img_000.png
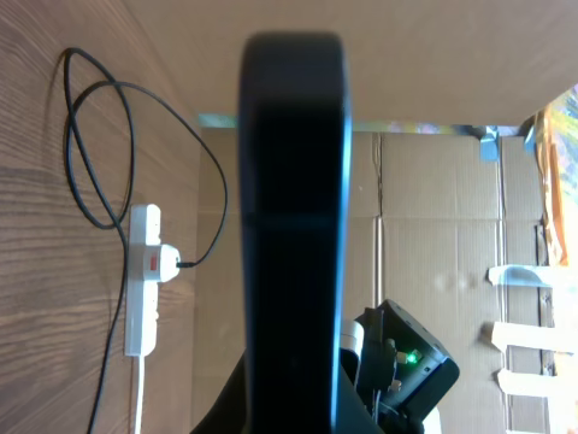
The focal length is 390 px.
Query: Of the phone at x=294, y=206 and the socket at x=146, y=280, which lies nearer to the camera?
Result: the phone
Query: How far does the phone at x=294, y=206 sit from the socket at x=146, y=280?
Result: approx. 51.7 cm
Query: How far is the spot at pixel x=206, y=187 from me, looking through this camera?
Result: approx. 97.1 cm
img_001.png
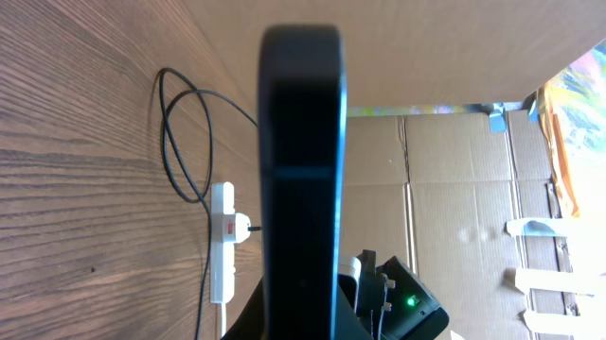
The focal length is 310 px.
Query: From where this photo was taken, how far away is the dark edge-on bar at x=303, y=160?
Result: approx. 5.2 cm
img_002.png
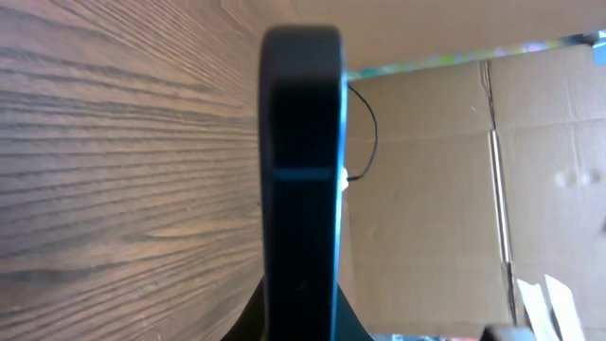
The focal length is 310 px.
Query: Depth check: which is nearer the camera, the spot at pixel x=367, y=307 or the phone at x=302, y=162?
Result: the phone at x=302, y=162
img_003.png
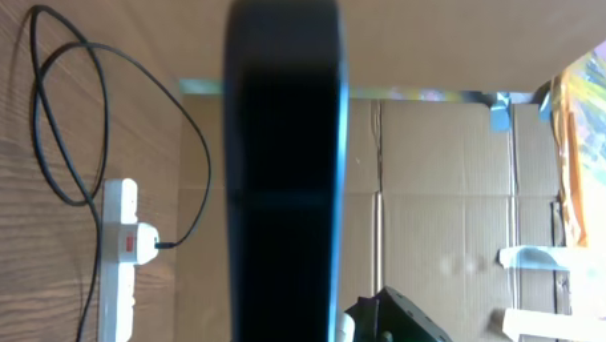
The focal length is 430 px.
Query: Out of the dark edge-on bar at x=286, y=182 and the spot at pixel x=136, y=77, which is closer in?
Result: the dark edge-on bar at x=286, y=182
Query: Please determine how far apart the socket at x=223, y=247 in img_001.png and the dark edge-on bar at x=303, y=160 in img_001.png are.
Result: approx. 50.7 cm
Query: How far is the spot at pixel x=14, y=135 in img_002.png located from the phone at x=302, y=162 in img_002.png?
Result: approx. 14.8 cm
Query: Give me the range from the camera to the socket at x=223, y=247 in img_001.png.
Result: approx. 52.2 cm
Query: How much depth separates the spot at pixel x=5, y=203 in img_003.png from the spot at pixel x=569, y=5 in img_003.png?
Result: approx. 30.5 cm
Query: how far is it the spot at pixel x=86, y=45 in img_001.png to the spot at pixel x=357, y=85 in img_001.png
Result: approx. 61.2 cm
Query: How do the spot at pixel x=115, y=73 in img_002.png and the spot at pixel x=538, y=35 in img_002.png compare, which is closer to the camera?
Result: the spot at pixel x=115, y=73 in img_002.png
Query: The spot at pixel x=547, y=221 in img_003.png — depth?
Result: approx. 96.8 cm
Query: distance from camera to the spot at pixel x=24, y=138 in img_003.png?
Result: approx. 35.8 cm
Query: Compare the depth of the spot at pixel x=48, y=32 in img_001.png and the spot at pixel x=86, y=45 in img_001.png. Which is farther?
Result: the spot at pixel x=86, y=45 in img_001.png
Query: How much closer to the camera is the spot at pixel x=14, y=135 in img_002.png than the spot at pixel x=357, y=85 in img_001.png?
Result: 64.5 cm
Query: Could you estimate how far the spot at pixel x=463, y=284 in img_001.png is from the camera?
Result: approx. 85.5 cm
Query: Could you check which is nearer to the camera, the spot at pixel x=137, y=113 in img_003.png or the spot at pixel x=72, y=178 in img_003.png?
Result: the spot at pixel x=72, y=178 in img_003.png
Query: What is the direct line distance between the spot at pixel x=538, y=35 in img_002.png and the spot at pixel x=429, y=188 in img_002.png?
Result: approx. 48.4 cm
